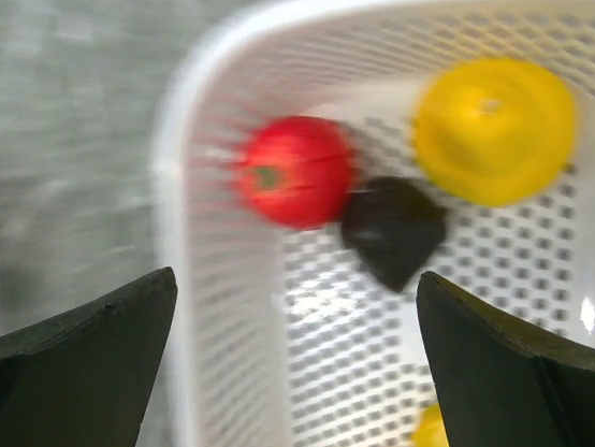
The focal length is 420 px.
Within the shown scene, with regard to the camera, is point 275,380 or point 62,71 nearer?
point 275,380

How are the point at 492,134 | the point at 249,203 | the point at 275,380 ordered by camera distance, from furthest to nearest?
the point at 275,380, the point at 249,203, the point at 492,134

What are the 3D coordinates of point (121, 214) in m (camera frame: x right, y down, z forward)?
(-0.132, -0.007, 0.320)

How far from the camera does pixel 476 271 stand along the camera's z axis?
248mm

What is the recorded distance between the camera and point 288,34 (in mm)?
187

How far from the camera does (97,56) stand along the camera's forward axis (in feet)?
1.013

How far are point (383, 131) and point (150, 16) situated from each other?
18.0cm

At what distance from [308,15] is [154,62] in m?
0.162

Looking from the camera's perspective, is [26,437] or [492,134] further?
[492,134]

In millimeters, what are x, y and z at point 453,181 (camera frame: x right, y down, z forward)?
(76, -21, 204)

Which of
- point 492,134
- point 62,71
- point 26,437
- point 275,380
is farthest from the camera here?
point 62,71

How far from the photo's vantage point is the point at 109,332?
0.102 m

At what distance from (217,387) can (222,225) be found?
9.2 centimetres

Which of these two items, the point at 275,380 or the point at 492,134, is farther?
the point at 275,380

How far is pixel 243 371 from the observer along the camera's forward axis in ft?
0.857

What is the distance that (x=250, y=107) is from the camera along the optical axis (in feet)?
0.763

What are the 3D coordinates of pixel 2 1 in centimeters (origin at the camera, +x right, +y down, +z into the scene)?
(-22.4, -16.9, 32.6)

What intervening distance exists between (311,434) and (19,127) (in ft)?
1.064

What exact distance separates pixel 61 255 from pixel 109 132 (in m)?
0.109

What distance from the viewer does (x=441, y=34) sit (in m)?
0.190

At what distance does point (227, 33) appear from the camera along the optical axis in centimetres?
18.7

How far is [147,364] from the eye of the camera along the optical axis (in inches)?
4.97

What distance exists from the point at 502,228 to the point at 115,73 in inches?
11.05
